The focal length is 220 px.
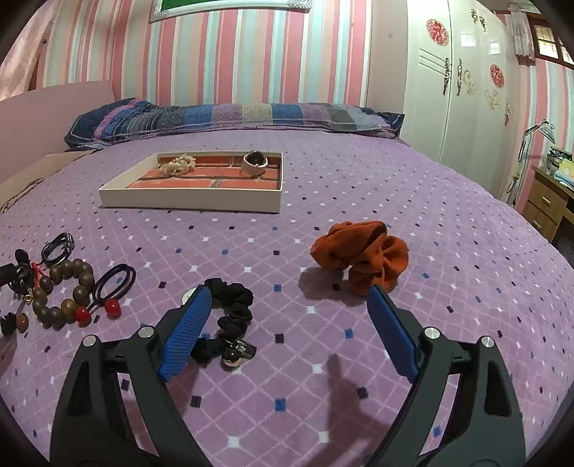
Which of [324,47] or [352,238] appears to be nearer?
[352,238]

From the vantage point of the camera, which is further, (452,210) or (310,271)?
(452,210)

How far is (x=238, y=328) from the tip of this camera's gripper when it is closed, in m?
0.044

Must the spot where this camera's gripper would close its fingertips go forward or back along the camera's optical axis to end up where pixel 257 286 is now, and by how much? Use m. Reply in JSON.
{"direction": "forward", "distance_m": 0.057}

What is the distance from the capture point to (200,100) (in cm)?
148.0

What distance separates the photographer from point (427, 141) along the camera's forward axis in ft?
3.948

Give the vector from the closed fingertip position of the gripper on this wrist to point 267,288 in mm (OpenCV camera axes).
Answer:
(-17, 15, 57)

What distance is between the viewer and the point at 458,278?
193 mm

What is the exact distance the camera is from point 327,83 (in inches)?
59.32

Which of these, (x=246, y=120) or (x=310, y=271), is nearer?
(x=310, y=271)

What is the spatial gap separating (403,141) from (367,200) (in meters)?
1.081

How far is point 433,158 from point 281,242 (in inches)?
61.11

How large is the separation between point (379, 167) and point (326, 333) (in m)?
0.534

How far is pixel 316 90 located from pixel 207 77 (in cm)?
88.6

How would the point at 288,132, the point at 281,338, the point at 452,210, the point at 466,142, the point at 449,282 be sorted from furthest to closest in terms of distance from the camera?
1. the point at 466,142
2. the point at 288,132
3. the point at 452,210
4. the point at 449,282
5. the point at 281,338

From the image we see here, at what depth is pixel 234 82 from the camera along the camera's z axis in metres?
1.443

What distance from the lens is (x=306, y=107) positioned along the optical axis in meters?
1.125

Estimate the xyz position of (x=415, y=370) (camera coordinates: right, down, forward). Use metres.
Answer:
(0.043, 0.048, 0.054)

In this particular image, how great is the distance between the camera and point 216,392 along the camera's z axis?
0.104 meters

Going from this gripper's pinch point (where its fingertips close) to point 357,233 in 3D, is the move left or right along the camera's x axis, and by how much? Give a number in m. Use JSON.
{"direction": "right", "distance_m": 0.050}

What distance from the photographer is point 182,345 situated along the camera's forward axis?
75 millimetres

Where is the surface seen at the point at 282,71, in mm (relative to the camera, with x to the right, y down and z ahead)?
(-32, -1239, 1430)

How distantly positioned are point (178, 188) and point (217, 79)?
1.636m

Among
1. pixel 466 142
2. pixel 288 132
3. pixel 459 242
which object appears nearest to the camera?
pixel 459 242

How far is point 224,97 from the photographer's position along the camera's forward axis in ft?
4.918

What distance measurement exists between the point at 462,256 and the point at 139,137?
1.408 meters

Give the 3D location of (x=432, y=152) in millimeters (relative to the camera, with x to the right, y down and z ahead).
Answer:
(1019, -536, 1244)
